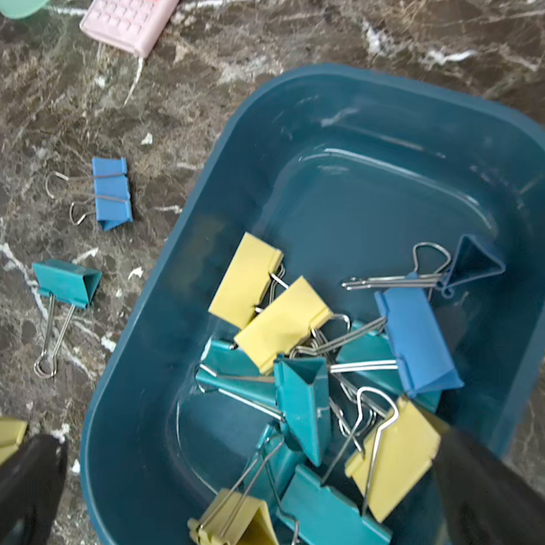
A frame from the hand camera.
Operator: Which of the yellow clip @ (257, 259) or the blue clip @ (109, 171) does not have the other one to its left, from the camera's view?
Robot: the blue clip
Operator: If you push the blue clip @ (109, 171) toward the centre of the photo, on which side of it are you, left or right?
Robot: left
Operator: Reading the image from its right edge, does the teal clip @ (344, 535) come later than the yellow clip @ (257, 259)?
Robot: no
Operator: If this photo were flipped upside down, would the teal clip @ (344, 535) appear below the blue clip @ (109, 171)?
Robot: no
